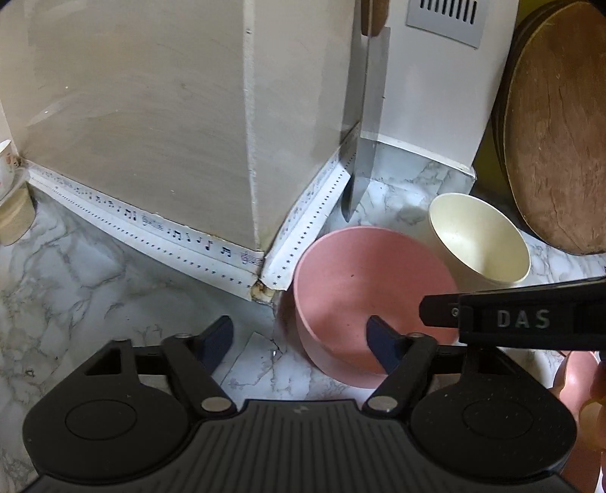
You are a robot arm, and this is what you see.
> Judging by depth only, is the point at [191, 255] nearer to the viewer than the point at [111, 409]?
no
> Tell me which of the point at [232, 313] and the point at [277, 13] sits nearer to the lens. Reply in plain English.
Looks like the point at [277, 13].
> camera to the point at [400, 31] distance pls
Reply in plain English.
Around 21.6 cm.
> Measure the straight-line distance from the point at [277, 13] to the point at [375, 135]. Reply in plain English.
I get 23.0 cm.
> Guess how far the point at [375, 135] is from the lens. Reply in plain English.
The point at [375, 135] sits about 28.8 cm away.
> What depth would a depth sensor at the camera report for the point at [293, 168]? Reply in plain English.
Depth: 16.5 cm.
